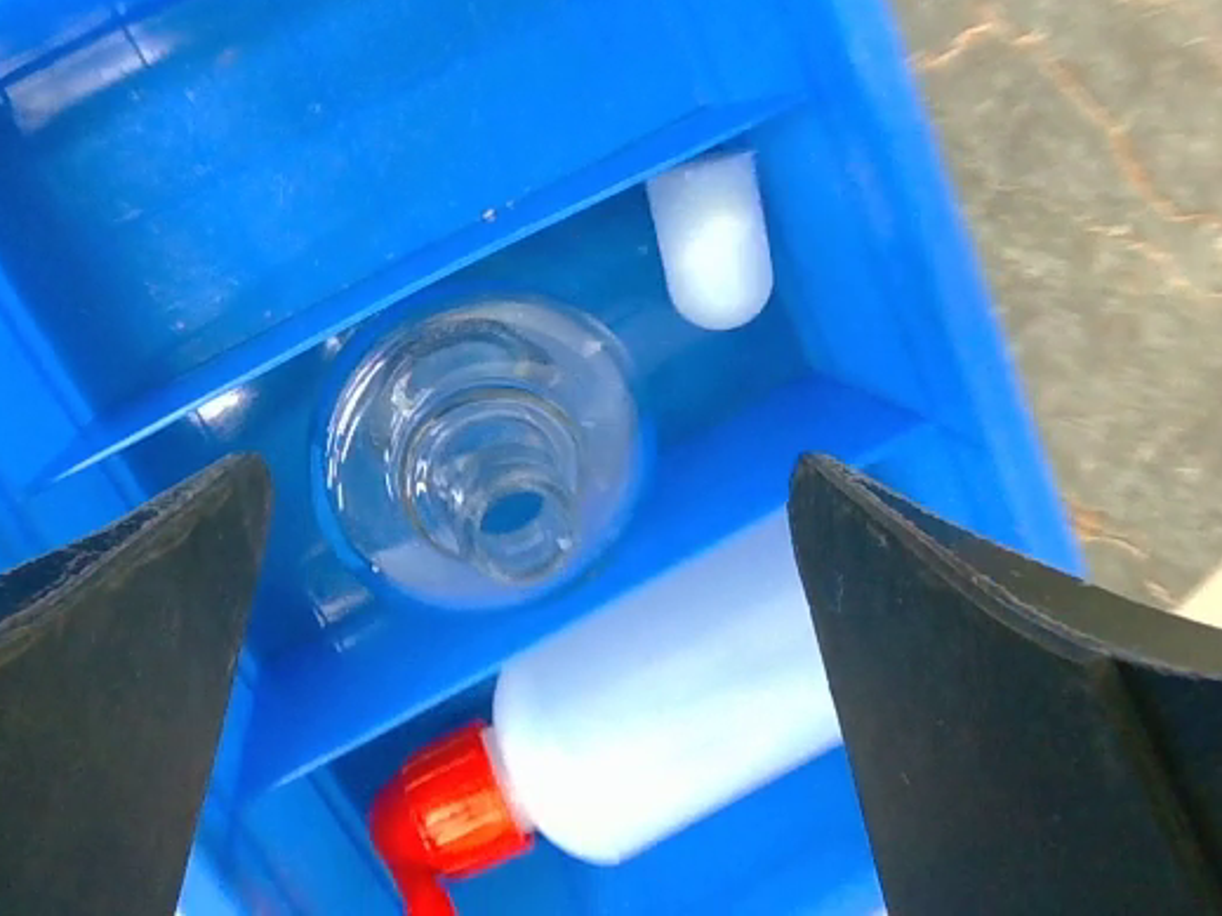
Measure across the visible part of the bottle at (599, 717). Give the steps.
Actual size ≈ 5.8 cm
Edge pixels: (554, 637), (665, 836)
Size in pixels = √((665 − 554)² + (836 − 637)²) = 228 px
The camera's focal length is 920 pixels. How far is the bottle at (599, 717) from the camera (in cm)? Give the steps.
Depth = focal length × actual size / size in pixels = 920 × 5.8 / 228 = 23.4 cm
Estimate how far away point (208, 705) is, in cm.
12.2
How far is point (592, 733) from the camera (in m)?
0.22
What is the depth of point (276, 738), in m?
0.21
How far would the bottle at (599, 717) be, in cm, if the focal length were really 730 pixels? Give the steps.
Depth = focal length × actual size / size in pixels = 730 × 5.8 / 228 = 18.6 cm
